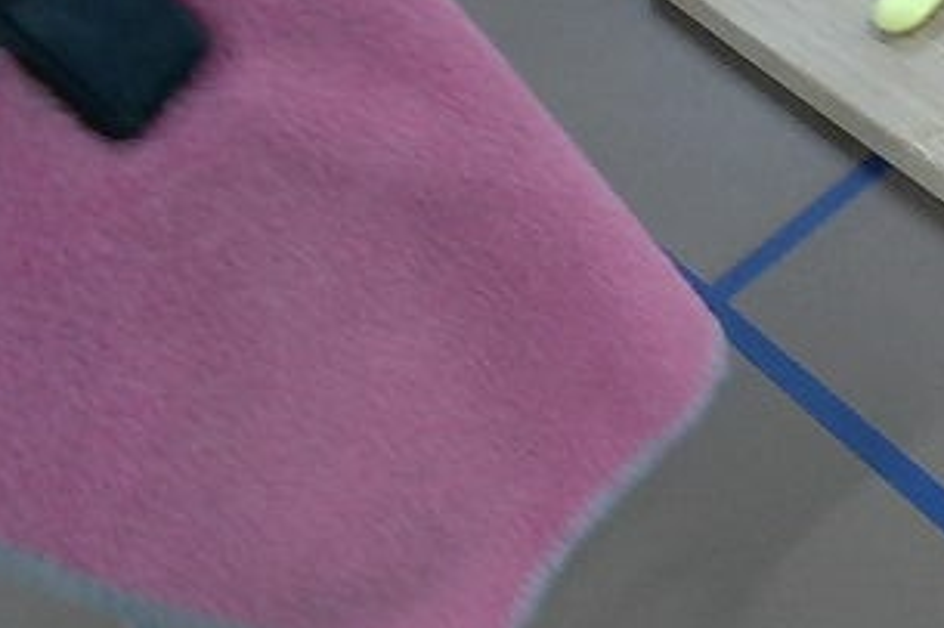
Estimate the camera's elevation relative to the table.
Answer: 35.6cm
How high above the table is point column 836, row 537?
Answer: 0.0cm
